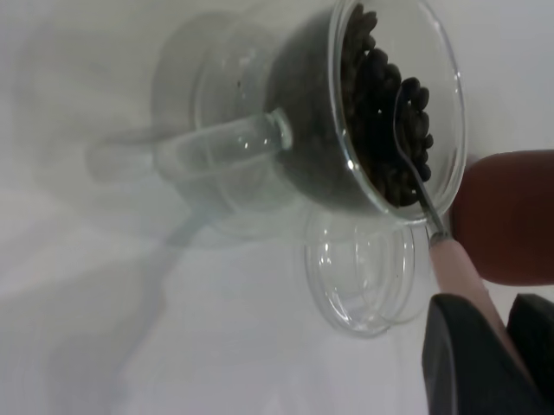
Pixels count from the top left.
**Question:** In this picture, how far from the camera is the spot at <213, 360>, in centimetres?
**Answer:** 22.4

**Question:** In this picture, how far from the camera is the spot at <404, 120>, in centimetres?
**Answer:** 19.7

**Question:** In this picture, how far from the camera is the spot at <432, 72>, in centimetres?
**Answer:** 21.7

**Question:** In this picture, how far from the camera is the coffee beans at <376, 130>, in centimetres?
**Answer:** 18.8

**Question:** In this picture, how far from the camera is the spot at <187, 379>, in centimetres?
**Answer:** 21.4

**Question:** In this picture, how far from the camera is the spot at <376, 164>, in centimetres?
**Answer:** 18.5

